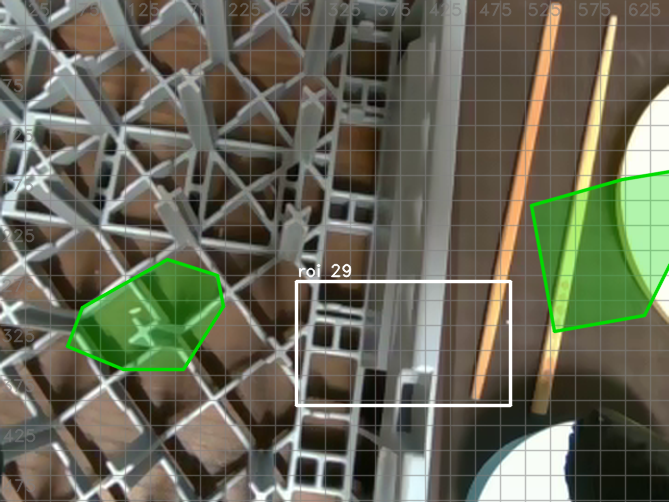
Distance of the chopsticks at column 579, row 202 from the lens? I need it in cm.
Around 35.1 centimeters.
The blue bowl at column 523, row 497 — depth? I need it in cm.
Around 29.6 centimeters.
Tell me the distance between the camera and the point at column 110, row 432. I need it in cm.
Around 30.1 centimeters.
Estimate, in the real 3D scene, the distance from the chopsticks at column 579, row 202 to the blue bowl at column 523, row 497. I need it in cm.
Around 16.1 centimeters.
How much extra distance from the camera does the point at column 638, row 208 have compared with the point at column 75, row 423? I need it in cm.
Around 5.6 centimeters.
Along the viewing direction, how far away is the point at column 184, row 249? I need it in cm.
Around 31.6 centimeters.
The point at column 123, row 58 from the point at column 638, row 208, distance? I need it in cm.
Around 30.4 centimeters.
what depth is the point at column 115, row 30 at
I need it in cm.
Around 30.3 centimeters.
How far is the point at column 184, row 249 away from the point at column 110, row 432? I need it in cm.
Around 10.1 centimeters.
